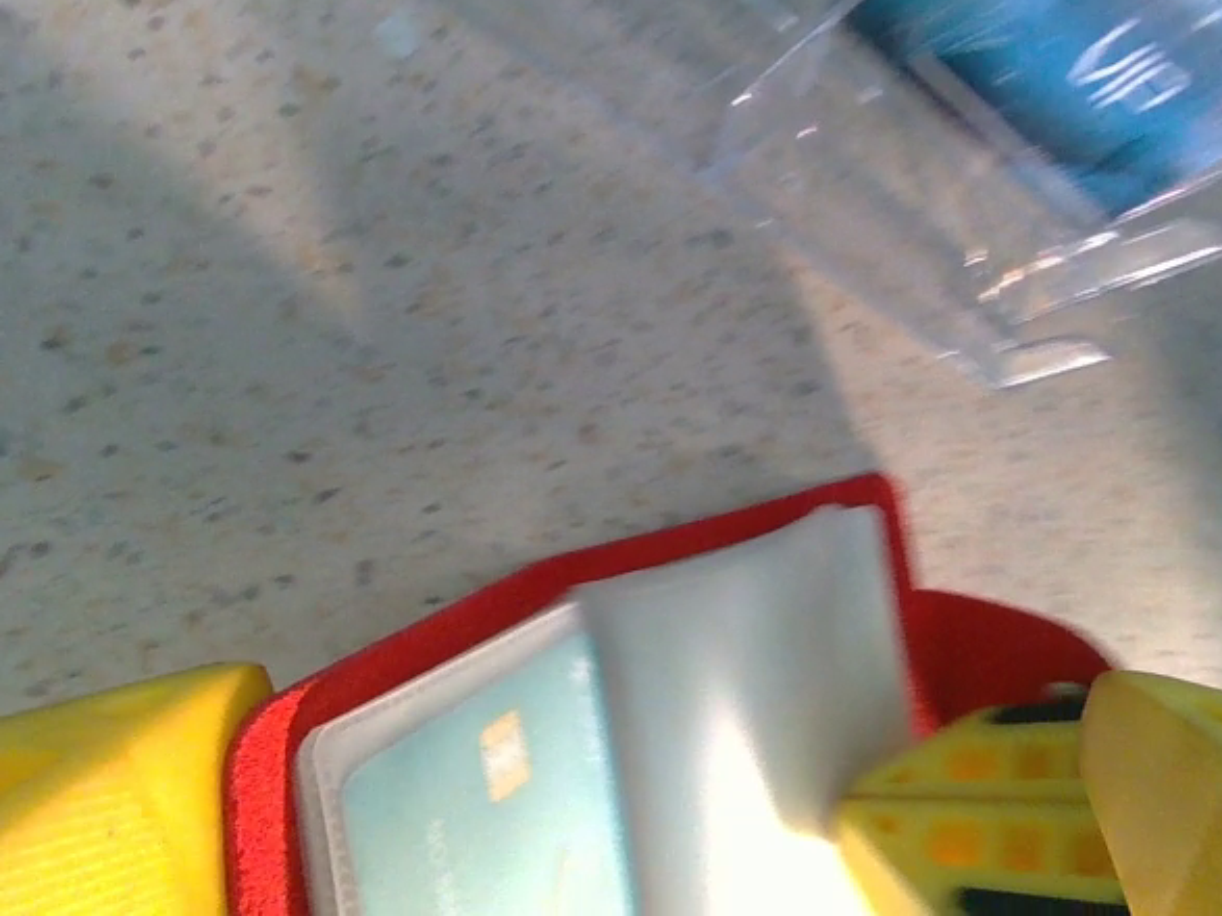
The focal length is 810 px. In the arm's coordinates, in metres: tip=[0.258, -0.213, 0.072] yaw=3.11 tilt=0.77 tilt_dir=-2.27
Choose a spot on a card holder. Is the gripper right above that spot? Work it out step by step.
Card holder: pixel (1000, 646)
Where the gripper would land: (531, 647)
Gap right in the image ≈ 0.109 m
Gap up in the image ≈ -0.008 m
Image right, in the arm's axes = (cos(yaw), sin(yaw)) = (cos(3.11), sin(3.11)) = (-1.000, 0.032)
Image up, in the arm's axes = (-sin(yaw), cos(yaw)) = (-0.032, -1.000)
Move = gap right · image right + gap up · image up = 0.109 · (-1.000, 0.032) + (-0.008) · (-0.032, -1.000) = (-0.109, 0.011) m
Target = tip + move = (0.258, -0.213) + (-0.109, 0.011) = (0.149, -0.202) m
Distance to move = √((-0.109)² + 0.011²) = 0.110 m
Lined up (within 0.02 m)? 0.110 ≥ 0.02, so no
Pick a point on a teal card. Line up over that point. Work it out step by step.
Teal card: pixel (469, 815)
Where the gripper would land: (531, 647)
Gap right in the image ≈ -0.010 m
Gap up in the image ≈ -0.024 m
Image right, in the arm's axes = (cos(yaw), sin(yaw)) = (cos(3.11), sin(3.11)) = (-1.000, 0.032)
Image up, in the arm's axes = (-sin(yaw), cos(yaw)) = (-0.032, -1.000)
Move = gap right · image right + gap up · image up = -0.010 · (-1.000, 0.032) + (-0.024) · (-0.032, -1.000) = (0.011, 0.024) m
Target = tip + move = (0.258, -0.213) + (0.011, 0.024) = (0.269, -0.189) m
Distance to move = √(0.011² + 0.024²) = 0.026 m
Lined up before the move (within 0.02 m)? 0.026 ≥ 0.02, so no
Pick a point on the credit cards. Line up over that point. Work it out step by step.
Credit cards: pixel (1125, 63)
Where the gripper would land: (531, 647)
Gap right in the image ≈ 0.104 m
Gap up in the image ≈ 0.111 m
Image right, in the arm's axes = (cos(yaw), sin(yaw)) = (cos(3.11), sin(3.11)) = (-1.000, 0.032)
Image up, in the arm's axes = (-sin(yaw), cos(yaw)) = (-0.032, -1.000)
Move = gap right · image right + gap up · image up = 0.104 · (-1.000, 0.032) + 0.111 · (-0.032, -1.000) = (-0.108, -0.108) m
Target = tip + move = (0.258, -0.213) + (-0.108, -0.108) = (0.150, -0.321) m
Distance to move = √((-0.108)² + (-0.108)²) = 0.153 m
Lined up before the move (within 0.02 m)? 0.153 ≥ 0.02, so no
